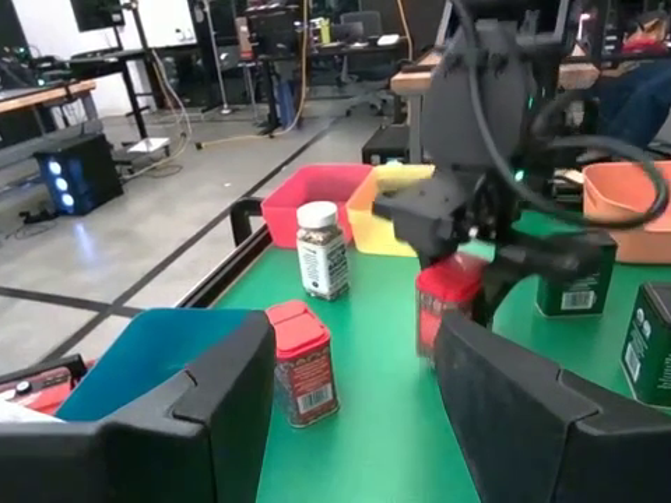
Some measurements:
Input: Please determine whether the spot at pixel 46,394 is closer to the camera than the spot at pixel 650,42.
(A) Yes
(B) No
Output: (A) Yes
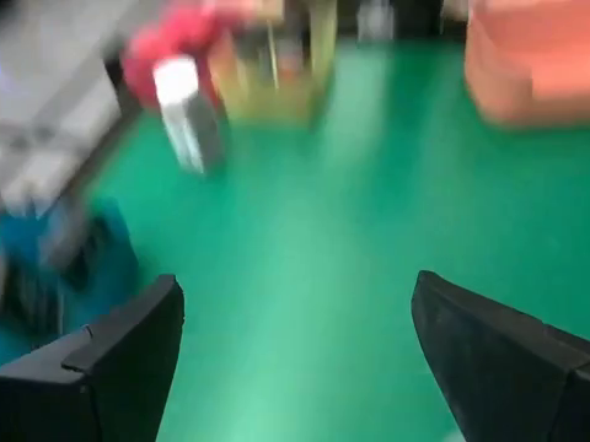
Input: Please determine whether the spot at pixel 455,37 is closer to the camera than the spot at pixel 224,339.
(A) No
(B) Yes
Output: (A) No
